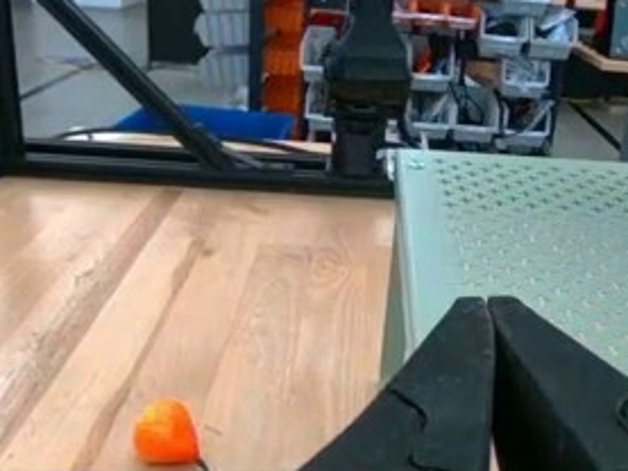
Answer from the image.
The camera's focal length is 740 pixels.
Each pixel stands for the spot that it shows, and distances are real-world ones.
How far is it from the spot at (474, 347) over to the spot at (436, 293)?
17.2 centimetres
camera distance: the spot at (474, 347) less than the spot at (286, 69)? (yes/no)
Yes
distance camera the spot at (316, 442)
41.6 centimetres
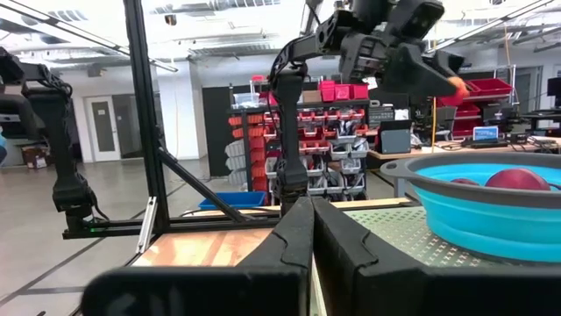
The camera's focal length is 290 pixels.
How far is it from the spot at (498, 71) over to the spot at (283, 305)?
625.9 centimetres
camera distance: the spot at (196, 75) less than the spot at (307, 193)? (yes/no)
No
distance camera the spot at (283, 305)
3.5 centimetres
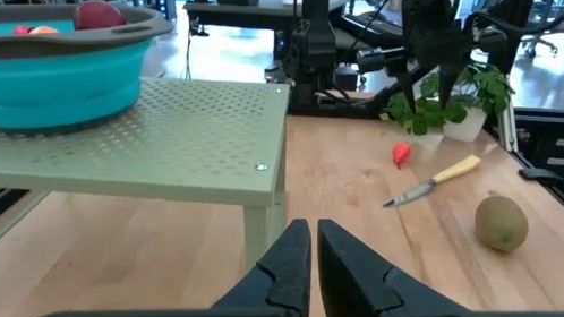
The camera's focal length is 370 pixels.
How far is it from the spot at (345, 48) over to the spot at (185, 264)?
89.1 centimetres
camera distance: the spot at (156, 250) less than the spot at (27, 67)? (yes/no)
No
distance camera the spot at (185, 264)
37.8 centimetres
